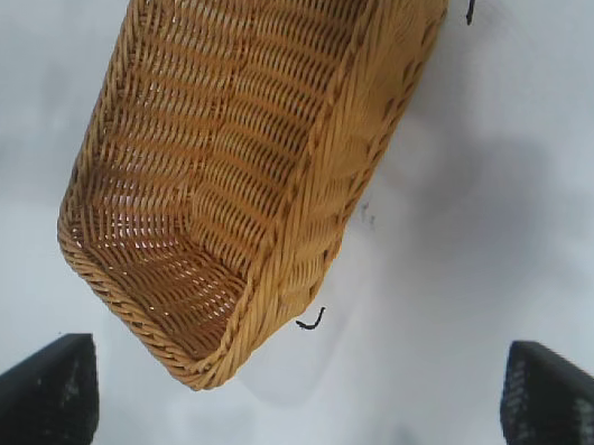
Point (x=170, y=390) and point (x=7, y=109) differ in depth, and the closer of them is point (x=170, y=390).
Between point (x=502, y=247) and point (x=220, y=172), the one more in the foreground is point (x=502, y=247).
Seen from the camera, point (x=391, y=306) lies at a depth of 32 centimetres.
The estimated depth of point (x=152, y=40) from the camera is 36 centimetres.
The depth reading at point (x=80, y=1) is 50 centimetres.
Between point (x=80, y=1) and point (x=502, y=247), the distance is 41 centimetres.
